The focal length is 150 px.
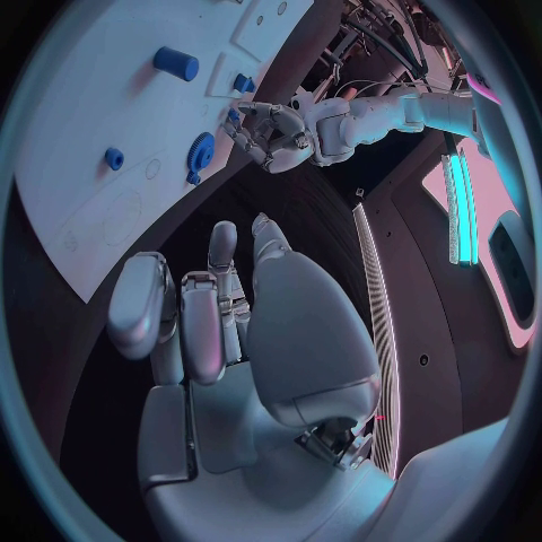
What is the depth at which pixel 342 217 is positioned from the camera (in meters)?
2.285

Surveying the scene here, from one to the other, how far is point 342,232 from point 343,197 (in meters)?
1.301

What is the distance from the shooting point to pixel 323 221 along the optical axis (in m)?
1.680

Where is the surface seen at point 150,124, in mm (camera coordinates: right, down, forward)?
(-121, -121, 103)

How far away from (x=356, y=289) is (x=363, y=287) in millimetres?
300

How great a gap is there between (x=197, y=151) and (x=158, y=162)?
0.239 ft

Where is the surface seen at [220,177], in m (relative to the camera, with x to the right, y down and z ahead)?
(-0.153, -0.242, 0.452)

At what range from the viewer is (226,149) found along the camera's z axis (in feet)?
1.089

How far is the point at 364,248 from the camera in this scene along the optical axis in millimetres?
2379

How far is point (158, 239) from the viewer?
283 mm

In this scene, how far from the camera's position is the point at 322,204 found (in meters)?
1.849

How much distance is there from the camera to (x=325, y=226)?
5.512ft

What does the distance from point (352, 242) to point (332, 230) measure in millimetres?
703

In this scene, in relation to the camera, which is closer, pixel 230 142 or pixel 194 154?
pixel 194 154

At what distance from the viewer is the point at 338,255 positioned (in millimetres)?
1622

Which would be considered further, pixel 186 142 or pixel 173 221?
pixel 173 221

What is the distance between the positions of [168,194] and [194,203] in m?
0.169

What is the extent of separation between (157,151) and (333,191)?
293.5 cm

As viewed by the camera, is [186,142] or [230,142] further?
[230,142]

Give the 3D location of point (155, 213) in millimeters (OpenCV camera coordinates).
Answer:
(-185, -74, 206)

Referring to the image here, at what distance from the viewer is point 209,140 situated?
216 mm
